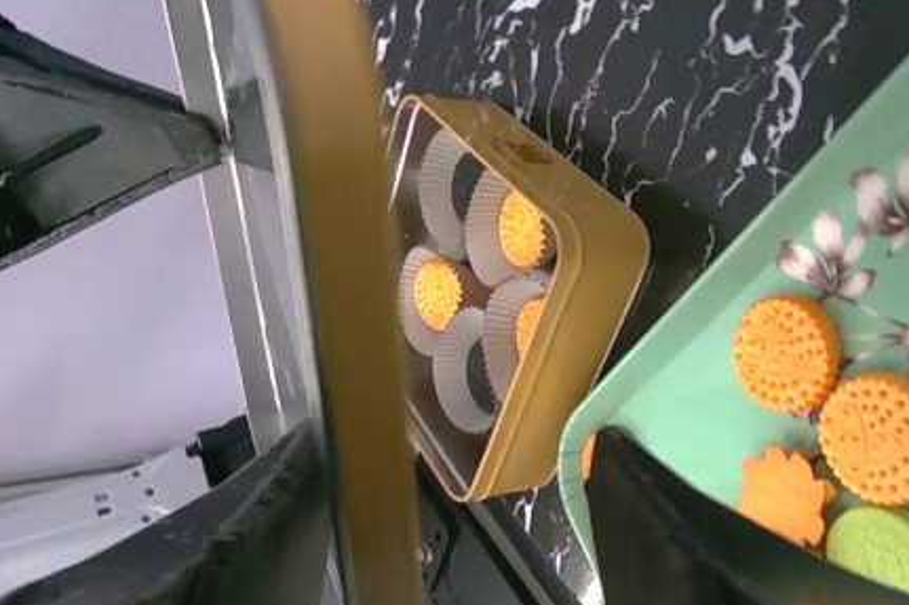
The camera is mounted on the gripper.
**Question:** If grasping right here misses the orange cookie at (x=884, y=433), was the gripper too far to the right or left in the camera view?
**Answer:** left

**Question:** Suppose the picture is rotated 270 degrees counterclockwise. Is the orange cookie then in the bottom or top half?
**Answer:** bottom

